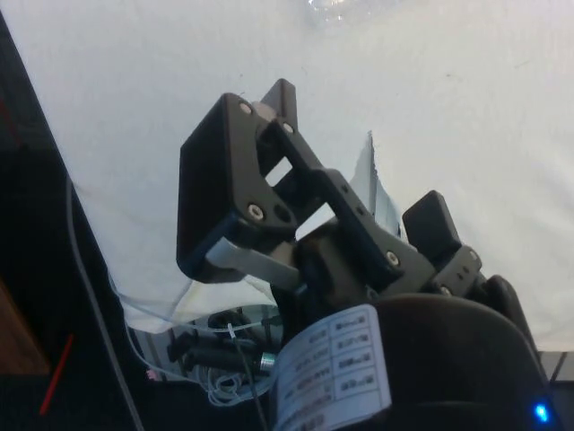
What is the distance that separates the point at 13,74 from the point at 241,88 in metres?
1.166

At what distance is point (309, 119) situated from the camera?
0.620 metres

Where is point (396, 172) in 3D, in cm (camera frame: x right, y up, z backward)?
(13.1, 6.4, -66.2)

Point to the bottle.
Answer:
[346, 10]

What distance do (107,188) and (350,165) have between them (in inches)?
12.18

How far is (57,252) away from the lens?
4.237 feet

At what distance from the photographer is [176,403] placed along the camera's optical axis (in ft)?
3.244

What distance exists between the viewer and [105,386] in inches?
40.41

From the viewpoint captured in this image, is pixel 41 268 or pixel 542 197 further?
pixel 41 268

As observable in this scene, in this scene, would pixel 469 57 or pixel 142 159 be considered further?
pixel 142 159

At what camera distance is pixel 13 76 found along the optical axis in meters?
1.499

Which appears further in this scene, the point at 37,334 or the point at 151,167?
the point at 37,334

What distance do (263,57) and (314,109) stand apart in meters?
0.081

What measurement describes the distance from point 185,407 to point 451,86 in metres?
0.715

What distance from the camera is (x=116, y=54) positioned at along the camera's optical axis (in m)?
0.579

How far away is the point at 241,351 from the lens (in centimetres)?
88.8

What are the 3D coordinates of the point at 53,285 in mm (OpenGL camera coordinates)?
(-517, -134, -1208)

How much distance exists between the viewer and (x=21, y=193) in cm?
146.9
